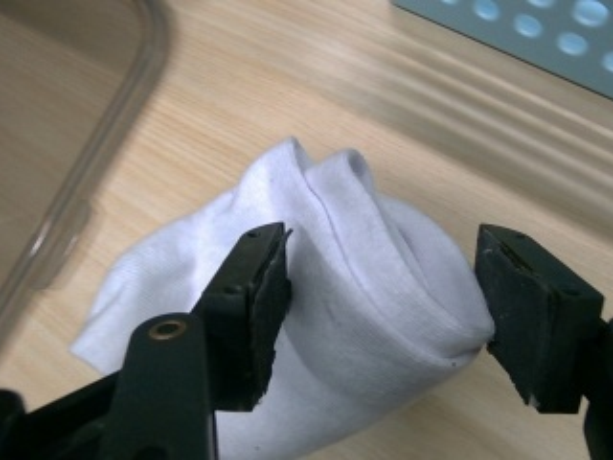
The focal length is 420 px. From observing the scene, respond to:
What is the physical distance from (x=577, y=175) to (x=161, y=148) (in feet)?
0.549

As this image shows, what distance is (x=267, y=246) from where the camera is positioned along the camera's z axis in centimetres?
8.8

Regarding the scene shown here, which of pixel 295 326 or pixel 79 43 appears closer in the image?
pixel 295 326

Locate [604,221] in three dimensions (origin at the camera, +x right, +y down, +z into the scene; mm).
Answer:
(102, -3, 134)

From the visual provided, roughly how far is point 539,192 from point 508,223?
0.015 meters

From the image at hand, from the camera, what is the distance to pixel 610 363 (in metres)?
0.059

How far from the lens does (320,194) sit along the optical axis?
101 millimetres

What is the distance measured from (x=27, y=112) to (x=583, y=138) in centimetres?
24.6

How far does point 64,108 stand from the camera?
20.8cm

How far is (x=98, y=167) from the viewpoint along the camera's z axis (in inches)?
7.74

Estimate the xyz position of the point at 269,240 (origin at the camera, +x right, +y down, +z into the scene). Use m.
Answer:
(-0.008, 0.002, 0.091)

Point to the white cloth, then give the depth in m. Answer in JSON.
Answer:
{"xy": [370, 278], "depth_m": 0.090}

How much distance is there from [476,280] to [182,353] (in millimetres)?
66

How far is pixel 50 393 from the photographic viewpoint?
0.184 meters

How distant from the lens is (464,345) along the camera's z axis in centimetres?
8.6

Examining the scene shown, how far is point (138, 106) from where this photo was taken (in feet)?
0.642

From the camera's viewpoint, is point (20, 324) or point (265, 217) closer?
point (265, 217)

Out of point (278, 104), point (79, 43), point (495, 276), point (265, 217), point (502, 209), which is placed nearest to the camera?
point (495, 276)
